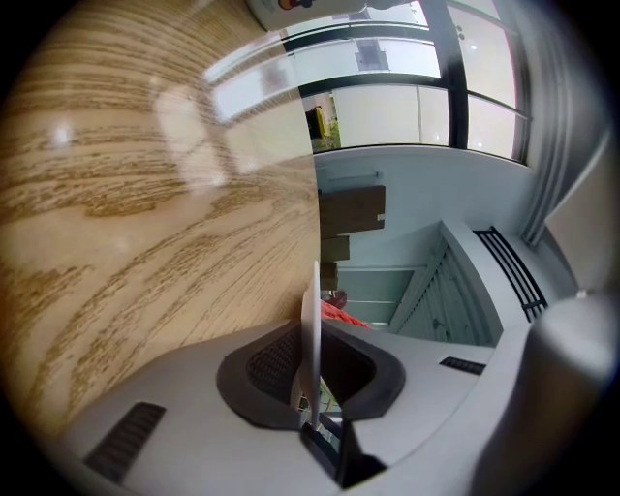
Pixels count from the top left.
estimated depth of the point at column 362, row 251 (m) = 2.57
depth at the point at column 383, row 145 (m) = 1.58
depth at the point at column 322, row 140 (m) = 1.83
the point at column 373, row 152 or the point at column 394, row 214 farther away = point at column 394, row 214
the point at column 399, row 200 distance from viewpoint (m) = 1.83
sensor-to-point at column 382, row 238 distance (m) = 2.30
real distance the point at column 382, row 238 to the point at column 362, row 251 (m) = 0.43
